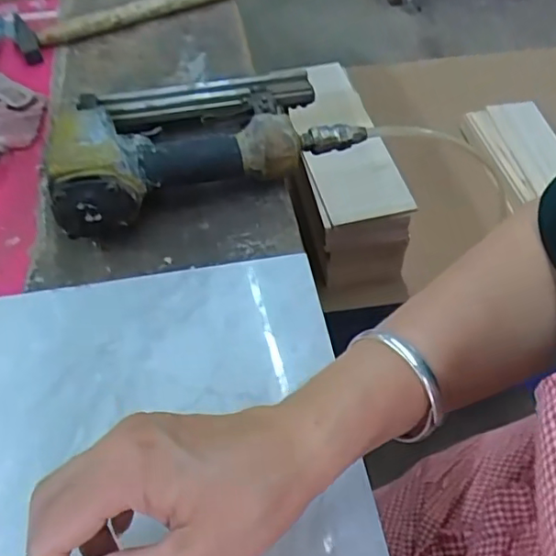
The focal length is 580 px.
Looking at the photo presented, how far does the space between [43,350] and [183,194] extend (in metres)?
0.165

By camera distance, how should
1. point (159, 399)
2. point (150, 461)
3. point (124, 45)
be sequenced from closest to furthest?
point (150, 461)
point (159, 399)
point (124, 45)

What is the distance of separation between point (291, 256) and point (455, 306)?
0.539 ft

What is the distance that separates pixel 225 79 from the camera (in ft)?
1.738

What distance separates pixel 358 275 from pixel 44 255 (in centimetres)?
40.5

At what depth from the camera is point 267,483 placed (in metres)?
0.237

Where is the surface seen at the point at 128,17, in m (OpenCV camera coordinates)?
(-0.163, -0.284, 0.629)

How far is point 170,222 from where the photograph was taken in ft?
1.550

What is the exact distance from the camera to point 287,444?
0.816ft

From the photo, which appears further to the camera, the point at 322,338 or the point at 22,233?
the point at 22,233

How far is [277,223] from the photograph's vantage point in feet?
1.530

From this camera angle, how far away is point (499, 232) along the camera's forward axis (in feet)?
1.061

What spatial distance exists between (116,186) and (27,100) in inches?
8.62

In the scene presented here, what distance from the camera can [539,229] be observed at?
1.004ft

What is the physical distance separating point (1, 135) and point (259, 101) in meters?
0.233

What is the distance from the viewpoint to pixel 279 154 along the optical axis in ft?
1.506

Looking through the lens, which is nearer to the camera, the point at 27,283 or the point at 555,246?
the point at 555,246

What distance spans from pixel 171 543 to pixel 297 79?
0.431m

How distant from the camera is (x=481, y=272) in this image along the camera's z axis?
1.007ft

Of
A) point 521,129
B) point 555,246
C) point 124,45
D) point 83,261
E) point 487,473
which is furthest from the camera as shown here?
point 521,129

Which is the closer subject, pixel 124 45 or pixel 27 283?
pixel 27 283

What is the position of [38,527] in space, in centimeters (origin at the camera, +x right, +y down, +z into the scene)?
(-10.2, 10.6, 24.4)

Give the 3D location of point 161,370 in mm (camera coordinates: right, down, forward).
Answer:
(-78, 62, 384)
